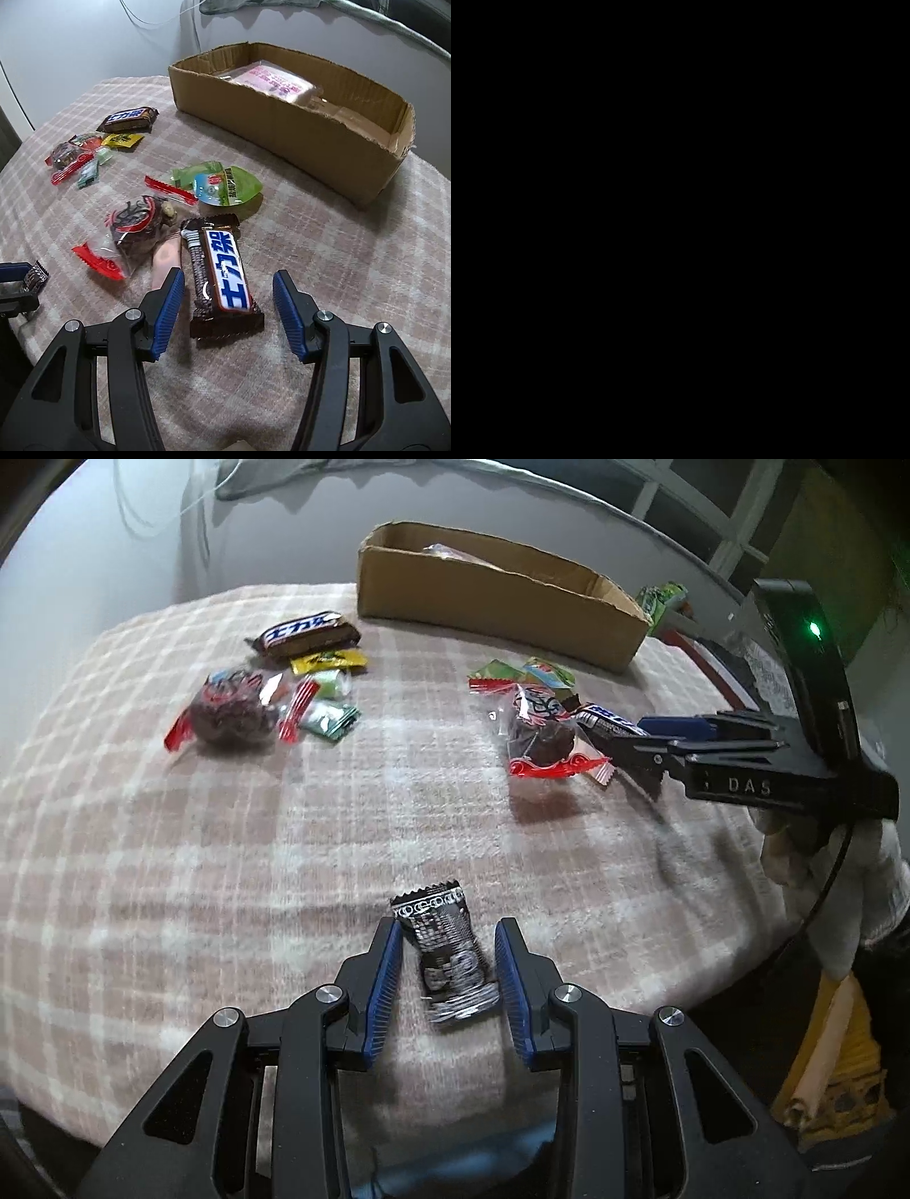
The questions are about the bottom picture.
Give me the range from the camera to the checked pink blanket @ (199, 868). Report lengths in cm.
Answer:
About 11.9 cm from the camera.
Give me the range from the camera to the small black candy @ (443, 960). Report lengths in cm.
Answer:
About 11.5 cm from the camera.
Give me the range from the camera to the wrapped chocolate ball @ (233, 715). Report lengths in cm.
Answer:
About 13.4 cm from the camera.
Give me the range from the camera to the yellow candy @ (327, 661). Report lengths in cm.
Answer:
About 18.8 cm from the camera.
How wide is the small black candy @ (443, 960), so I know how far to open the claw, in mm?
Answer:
Somewhere near 21 mm.
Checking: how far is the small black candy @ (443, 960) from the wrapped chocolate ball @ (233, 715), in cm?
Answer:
It's about 14.0 cm.
